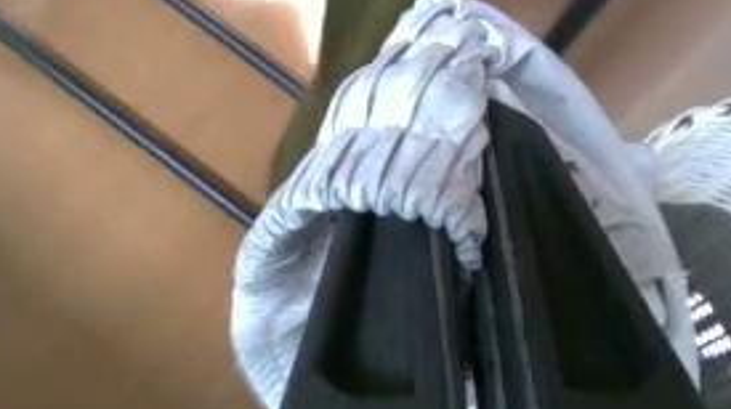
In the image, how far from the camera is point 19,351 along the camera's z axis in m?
0.78

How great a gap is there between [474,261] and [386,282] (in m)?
0.01

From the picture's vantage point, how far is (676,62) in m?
0.78

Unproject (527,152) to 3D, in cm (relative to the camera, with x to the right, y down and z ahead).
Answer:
(2.1, -0.7, 10.9)

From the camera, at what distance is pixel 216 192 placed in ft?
2.87

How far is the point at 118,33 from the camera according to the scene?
0.91m

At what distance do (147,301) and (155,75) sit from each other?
241mm

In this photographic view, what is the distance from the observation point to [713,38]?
740 mm

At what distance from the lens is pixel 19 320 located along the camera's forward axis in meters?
0.79

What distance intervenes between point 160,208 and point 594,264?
0.79 m

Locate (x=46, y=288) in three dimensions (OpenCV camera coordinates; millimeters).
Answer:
(-292, 76, 802)

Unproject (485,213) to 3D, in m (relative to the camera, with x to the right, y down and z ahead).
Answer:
(0.014, 0.001, 0.103)

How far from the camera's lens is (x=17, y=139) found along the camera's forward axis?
2.764 ft

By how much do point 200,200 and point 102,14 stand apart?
9.17 inches

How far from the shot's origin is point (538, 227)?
100 mm

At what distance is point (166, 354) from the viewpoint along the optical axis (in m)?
0.81
